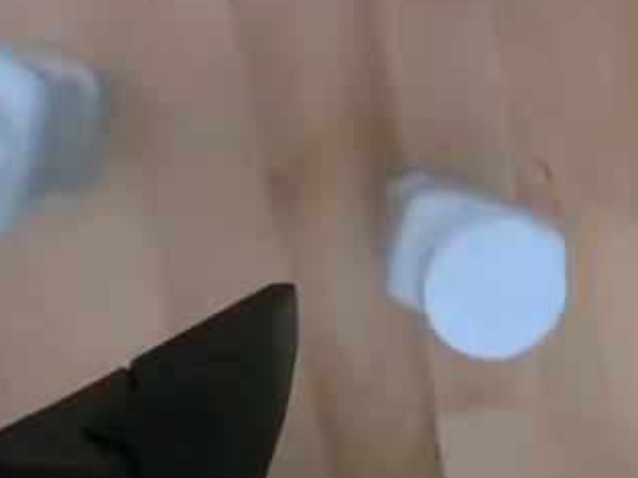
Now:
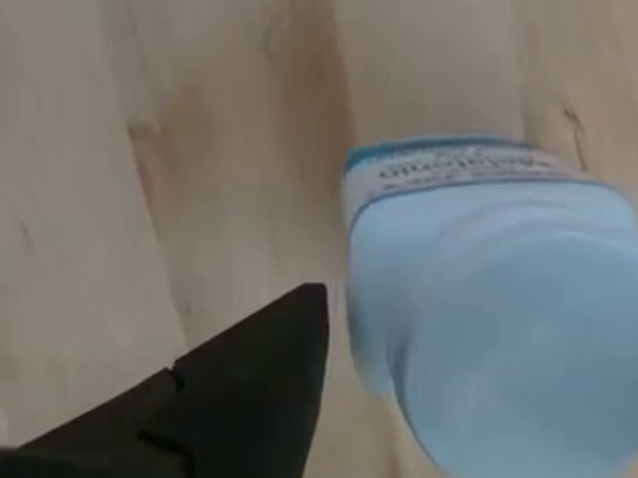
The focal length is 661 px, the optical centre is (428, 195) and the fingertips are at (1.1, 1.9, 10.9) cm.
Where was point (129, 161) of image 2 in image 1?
[264, 196]
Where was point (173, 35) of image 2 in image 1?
[294, 117]
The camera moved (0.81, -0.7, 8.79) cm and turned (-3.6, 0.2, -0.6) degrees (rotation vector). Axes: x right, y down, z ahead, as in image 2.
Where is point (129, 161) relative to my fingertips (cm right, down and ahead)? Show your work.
In image 1: (264, 196)
Lens distortion: small
Corrected for the turn = (264, 196) rotated by (3.6, -0.2, 0.6) degrees = (261, 153)
Shift in x = 261 − 129 = 132 px
Pixels from centre = 261 − 428 = -167 px
Depth = (focal length × move right − pixels from centre × move ahead) ÷ shift = (661 × 0.81 − (-167) × 8.79) ÷ 132 = (535.41 − (-1467.93)) ÷ 132 = 2003.34 ÷ 132 = 15.2 cm
Right of the camera = (x − centre x) × depth ÷ focal length = (129 − 428) × 15.2 ÷ 661 = -6.9 cm
Down from the camera = (y − centre y) × depth ÷ focal length = (161 − 195) × 15.2 ÷ 661 = -0.8 cm
Offset = (right, down, depth) − fingertips = (-6.9, -0.8, 15.2) − (1.1, 1.9, 10.9) = (-8.0, -2.7, 4.3) cm
Between the fingers? no
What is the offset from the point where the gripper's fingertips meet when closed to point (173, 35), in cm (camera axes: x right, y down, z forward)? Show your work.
In image 1: (294, 117)
Lens distortion: small
Corrected for the turn = (294, 117) rotated by (3.6, -0.2, 0.6) degrees = (291, 73)
Shift in x = 291 − 173 = 118 px
Pixels from centre = 291 − 428 = -137 px
Depth = (focal length × move right − pixels from centre × move ahead) ÷ shift = (661 × 0.81 − (-137) × 8.79) ÷ 118 = (535.41 − (-1204.23)) ÷ 118 = 1739.64 ÷ 118 = 14.7 cm
Right of the camera = (x − centre x) × depth ÷ focal length = (173 − 428) × 14.7 ÷ 661 = -5.7 cm
Down from the camera = (y − centre y) × depth ÷ focal length = (35 − 195) × 14.7 ÷ 661 = -3.6 cm
Offset = (right, down, depth) − fingertips = (-5.7, -3.6, 14.7) − (1.1, 1.9, 10.9) = (-6.8, -5.5, 3.8) cm
Between the fingers? no
